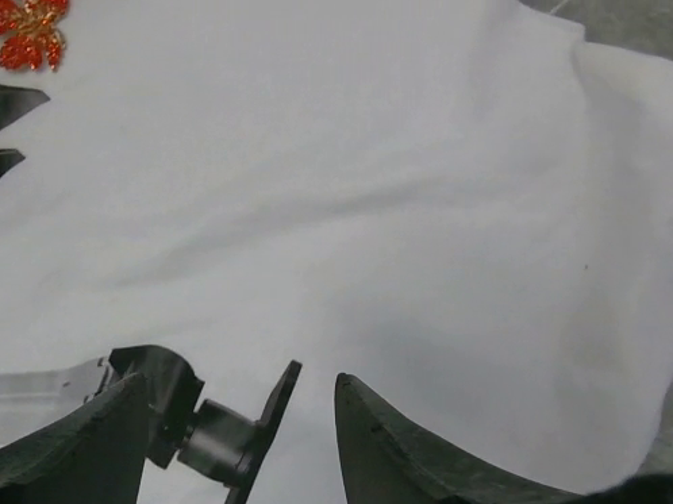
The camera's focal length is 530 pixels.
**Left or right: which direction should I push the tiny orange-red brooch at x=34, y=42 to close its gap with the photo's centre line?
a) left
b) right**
b) right

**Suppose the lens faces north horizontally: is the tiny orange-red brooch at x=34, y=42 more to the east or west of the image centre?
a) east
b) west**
b) west

